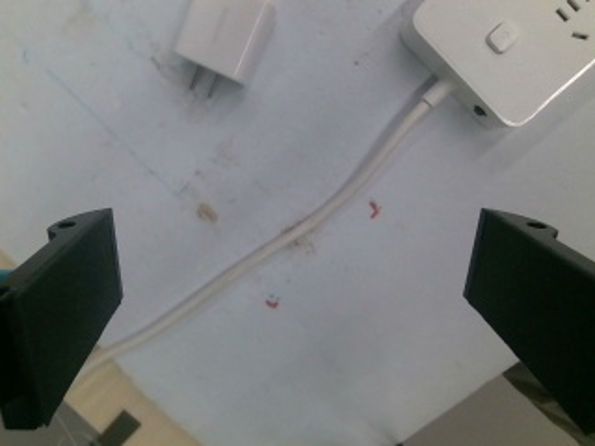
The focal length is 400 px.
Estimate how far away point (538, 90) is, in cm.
21.0
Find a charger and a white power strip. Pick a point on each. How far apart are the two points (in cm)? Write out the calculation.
Charger: pixel (227, 26), depth: about 23.0 cm
White power strip: pixel (512, 49), depth: about 20.8 cm
Gap in the image plane: about 15.1 cm
Depth gap = 23.0 - 20.8 = 2.2 cm
Total distance = sqrt(gap in the image plane^2 + depth gap^2) = sqrt(15.1^2 + 2.2^2) = 15.3 cm
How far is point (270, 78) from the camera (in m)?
0.257
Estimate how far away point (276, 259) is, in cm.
27.9
